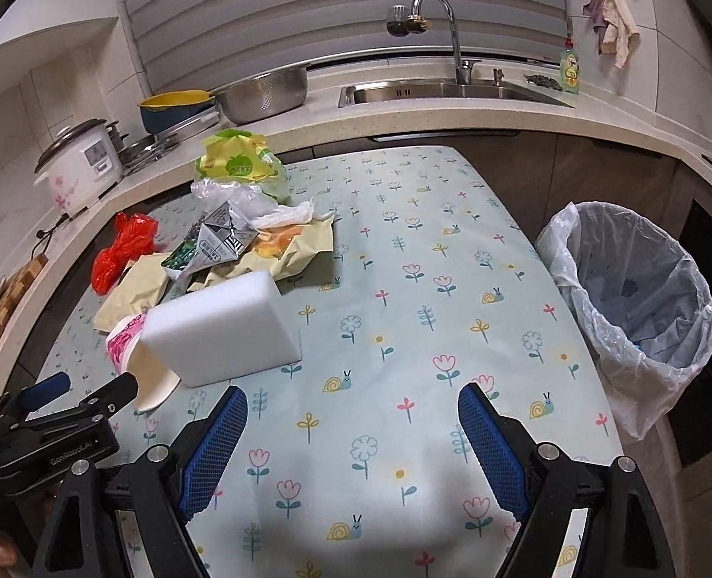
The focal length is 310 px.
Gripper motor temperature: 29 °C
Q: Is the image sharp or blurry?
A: Mostly sharp
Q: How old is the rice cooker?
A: I can't tell its age from a photo.
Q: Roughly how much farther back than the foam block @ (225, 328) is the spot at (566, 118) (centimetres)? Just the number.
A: 26.0
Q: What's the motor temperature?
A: 29 °C
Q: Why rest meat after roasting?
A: Resting lets the juices settle, so less liquid runs out when the meat is cut.
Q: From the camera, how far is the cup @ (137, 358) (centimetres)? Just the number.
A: 20.4
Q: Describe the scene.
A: A table with a light blue cover patterned with flowers and snails stands in a kitchen, with wrappers, bags, a paper cup and a white block piled on its left side. Behind it, a curved counter holds a cooker, bowls and a sink. A lined bin stands to the right, and black and blue gripper jaws show at the bottom.
